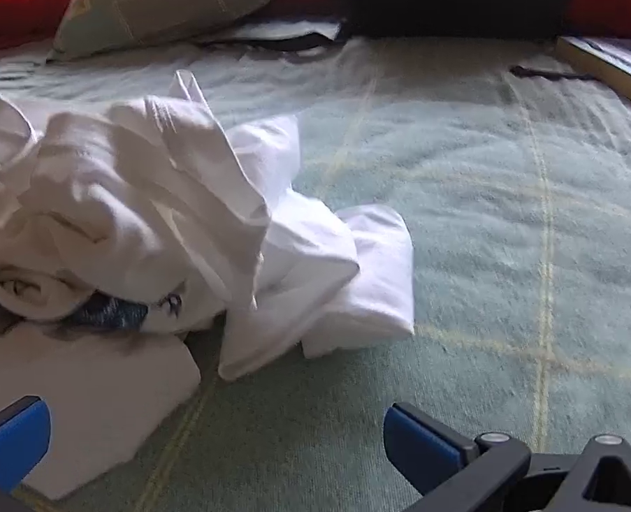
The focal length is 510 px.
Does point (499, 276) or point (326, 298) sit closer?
point (326, 298)

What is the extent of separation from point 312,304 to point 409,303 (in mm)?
46

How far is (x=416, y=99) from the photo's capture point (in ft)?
1.616

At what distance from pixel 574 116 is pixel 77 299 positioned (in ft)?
1.621

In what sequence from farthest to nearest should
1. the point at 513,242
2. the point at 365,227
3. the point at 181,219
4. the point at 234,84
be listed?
the point at 234,84 > the point at 513,242 > the point at 365,227 > the point at 181,219

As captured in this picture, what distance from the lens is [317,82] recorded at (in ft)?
1.802

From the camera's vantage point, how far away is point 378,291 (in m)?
0.231

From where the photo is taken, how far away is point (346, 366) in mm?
247

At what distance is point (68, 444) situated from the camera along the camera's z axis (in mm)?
193

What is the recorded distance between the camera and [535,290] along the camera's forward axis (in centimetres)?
28.4

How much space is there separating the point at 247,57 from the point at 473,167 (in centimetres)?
37.6

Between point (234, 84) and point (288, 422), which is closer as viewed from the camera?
point (288, 422)

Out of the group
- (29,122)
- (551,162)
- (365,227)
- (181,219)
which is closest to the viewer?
(181,219)

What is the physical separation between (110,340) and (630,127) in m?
0.535

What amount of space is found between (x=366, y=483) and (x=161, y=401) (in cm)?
9.7

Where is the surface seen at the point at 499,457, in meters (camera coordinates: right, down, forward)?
(0.035, 0.036, 0.086)

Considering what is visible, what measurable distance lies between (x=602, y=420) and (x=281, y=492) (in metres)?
0.158

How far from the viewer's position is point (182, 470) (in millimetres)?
206

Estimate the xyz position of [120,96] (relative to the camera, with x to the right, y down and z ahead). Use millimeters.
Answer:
(-224, -193, 568)

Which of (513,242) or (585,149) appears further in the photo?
(585,149)

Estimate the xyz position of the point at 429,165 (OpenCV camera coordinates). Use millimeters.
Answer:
(87, -68, 386)

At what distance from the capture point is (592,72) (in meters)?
0.598

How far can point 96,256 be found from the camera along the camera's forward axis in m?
0.181
